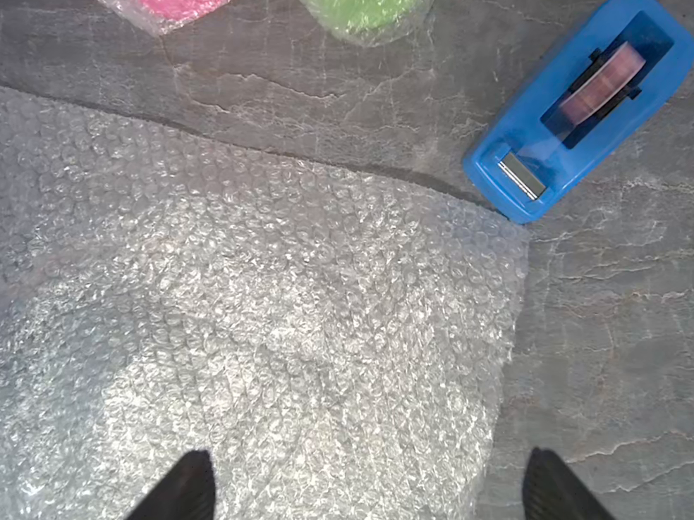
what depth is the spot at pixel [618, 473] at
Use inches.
About 11.1 inches.
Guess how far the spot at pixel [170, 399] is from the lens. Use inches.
About 11.7 inches.
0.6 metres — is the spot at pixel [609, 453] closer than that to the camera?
Yes.
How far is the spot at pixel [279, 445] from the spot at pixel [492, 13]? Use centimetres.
About 27.2 centimetres.
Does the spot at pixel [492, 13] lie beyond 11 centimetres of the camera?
Yes.
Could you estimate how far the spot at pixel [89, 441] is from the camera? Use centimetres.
About 30.2 centimetres.
